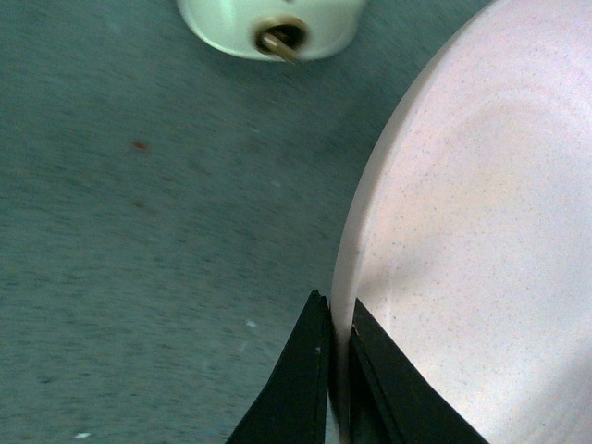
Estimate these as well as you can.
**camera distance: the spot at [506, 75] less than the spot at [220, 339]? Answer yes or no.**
yes

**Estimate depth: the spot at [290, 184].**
28.7 centimetres

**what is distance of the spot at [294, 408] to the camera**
6.1 centimetres

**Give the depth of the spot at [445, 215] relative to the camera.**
12.5 centimetres

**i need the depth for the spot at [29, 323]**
23.2 centimetres

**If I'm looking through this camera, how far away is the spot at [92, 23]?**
28.1 centimetres

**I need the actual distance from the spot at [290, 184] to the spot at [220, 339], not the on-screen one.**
12.5 centimetres

